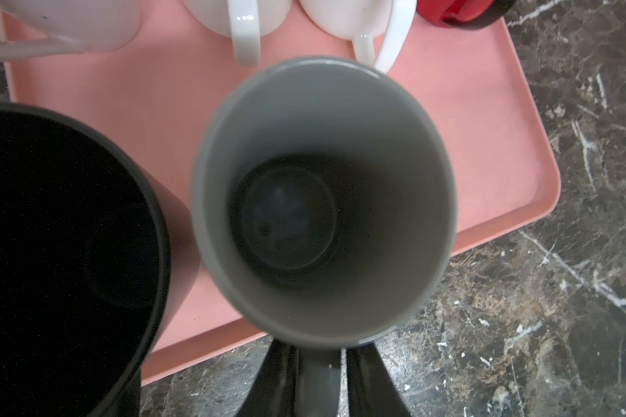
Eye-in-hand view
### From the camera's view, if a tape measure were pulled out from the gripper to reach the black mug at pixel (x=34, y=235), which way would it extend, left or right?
left

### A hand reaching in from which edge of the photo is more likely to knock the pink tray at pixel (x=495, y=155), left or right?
right

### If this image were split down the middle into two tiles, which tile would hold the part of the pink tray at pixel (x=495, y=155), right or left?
right

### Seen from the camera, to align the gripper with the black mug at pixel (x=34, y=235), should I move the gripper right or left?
left

